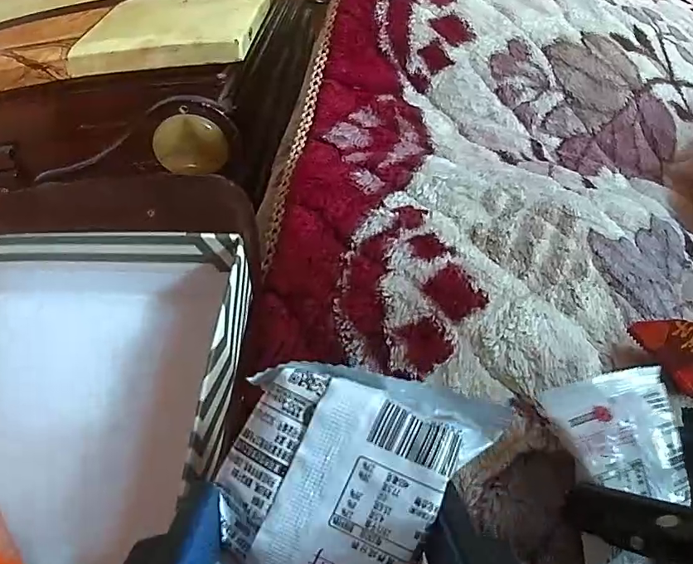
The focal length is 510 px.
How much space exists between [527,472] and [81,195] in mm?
270

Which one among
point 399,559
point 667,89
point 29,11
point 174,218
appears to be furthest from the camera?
point 29,11

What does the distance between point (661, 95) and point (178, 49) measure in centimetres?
40.5

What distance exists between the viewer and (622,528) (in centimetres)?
13.0

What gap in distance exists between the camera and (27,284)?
209 mm

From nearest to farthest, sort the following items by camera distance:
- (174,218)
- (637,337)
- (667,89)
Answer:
(637,337), (174,218), (667,89)

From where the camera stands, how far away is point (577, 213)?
0.290 m

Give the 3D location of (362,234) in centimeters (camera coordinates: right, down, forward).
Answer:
(0.9, -2.5, 27.1)

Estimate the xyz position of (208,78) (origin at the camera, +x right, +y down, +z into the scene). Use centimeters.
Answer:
(-12.3, -19.2, 43.4)

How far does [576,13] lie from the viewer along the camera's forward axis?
14.23 inches

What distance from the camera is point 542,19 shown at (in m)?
0.356

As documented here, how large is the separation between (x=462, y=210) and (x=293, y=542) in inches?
8.85

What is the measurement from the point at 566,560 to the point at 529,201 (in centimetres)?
20.8

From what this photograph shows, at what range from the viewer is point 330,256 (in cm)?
26.2

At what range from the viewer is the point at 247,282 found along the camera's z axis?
0.660ft

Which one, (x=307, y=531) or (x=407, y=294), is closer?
(x=307, y=531)

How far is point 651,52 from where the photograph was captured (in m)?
0.357

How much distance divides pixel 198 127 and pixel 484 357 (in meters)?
0.371

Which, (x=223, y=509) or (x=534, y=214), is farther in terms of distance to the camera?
(x=534, y=214)

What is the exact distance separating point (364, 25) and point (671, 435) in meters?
0.348

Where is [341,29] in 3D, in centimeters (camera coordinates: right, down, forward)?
(-0.2, -20.4, 37.3)

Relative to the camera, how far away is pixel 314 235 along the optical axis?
0.277 metres

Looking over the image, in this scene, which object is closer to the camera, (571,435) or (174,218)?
(571,435)
